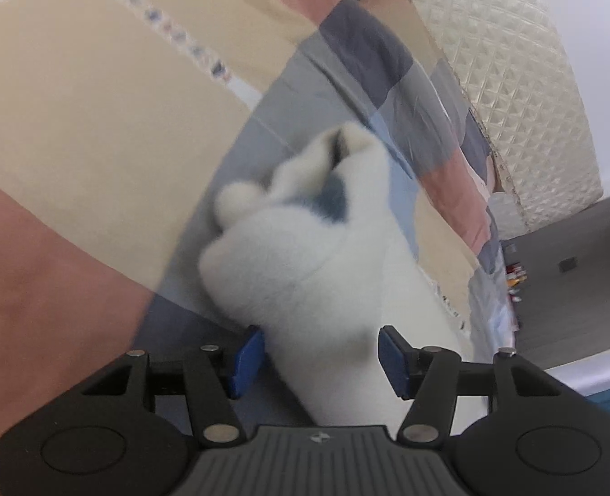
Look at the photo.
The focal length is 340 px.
- real distance the cream quilted headboard @ <517, 84> to the fluffy white garment @ <318, 260>: 0.918 metres.
- measured depth of the point at <93, 313>: 0.138 metres.
- the fluffy white garment @ <318, 260> depth value: 0.151 metres.
- farther target (the point at <575, 325>, the cream quilted headboard @ <517, 84>): The point at <575, 325>.
- farther of the point at <557, 111> and the point at <158, 372>: The point at <557, 111>.
- foreground pick, the point at <310, 259> vs the point at <412, 217>: The point at <310, 259>.
